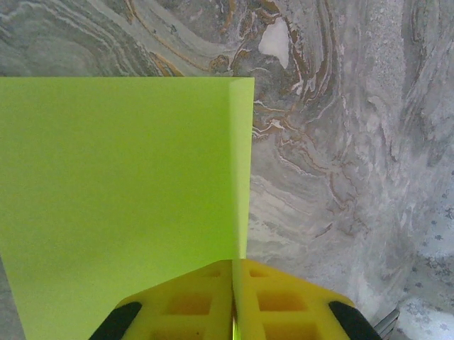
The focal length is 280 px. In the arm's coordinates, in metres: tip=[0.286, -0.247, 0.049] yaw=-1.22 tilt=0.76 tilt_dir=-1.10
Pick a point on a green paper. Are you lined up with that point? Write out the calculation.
Green paper: at (125, 170)
Going straight down, the gripper lands at: (182, 236)
Offset right in the picture ≈ -0.019 m
Offset up in the picture ≈ 0.033 m
Picture right, in the arm's axes = (cos(yaw), sin(yaw)) = (cos(-1.22), sin(-1.22)) = (0.344, -0.939)
Picture up, in the arm's axes = (-sin(yaw), cos(yaw)) = (0.939, 0.344)
Move = offset right × picture right + offset up × picture up = -0.019 × (0.344, -0.939) + 0.033 × (0.939, 0.344) = (0.024, 0.029) m
Goal = tip + move = (0.286, -0.247) + (0.024, 0.029) = (0.310, -0.218) m
Length of the move = √(0.024² + 0.029²) = 0.038 m
Lined up (within 0.02 m)? 0.038 ≥ 0.02, so no
